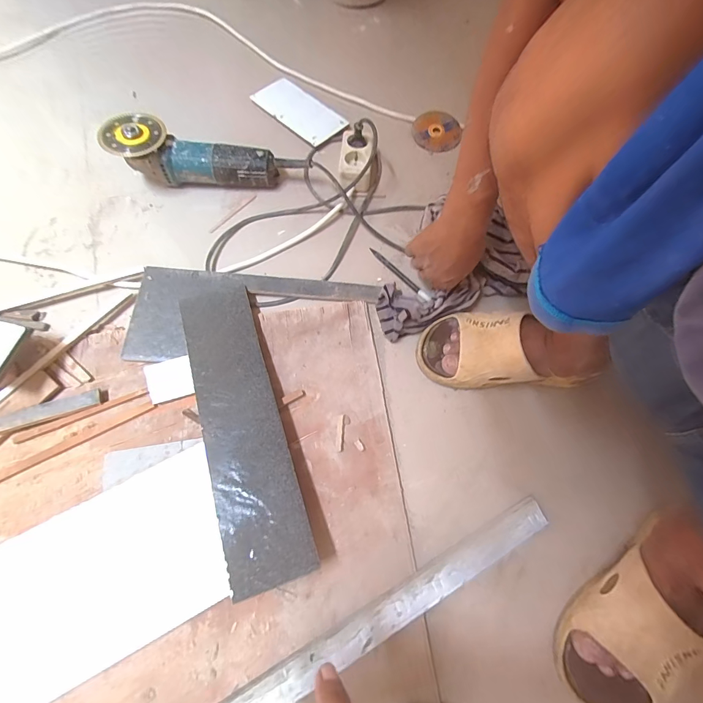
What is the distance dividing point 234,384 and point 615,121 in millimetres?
442

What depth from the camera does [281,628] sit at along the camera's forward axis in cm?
40.9

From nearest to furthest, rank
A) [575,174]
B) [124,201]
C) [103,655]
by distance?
1. [575,174]
2. [103,655]
3. [124,201]

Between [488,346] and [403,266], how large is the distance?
0.676 ft

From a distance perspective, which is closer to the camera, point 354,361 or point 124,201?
point 354,361

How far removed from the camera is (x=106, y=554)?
16.39 inches

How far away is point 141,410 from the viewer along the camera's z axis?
1.588 feet

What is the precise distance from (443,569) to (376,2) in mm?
1171

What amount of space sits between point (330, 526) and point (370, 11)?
1.122 m

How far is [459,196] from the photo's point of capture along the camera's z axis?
0.412m

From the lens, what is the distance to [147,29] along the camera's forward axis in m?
0.790

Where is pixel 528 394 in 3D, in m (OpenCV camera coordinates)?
(0.263, 0.064, 0.538)

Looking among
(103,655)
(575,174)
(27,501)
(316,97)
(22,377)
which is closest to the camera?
(575,174)

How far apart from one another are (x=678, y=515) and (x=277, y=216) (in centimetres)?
69.7

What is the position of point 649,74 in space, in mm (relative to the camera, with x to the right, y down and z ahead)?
(144, -134, 175)

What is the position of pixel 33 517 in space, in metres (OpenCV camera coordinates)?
(-0.378, 0.198, 0.432)

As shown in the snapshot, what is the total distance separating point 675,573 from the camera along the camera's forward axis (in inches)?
14.52

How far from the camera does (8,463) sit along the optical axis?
0.456 meters

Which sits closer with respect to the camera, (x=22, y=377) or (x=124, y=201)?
(x=22, y=377)

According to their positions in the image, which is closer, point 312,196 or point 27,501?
point 27,501

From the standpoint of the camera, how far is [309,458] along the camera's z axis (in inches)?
18.86

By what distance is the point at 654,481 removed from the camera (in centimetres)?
52.9

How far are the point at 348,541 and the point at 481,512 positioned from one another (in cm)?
17.2
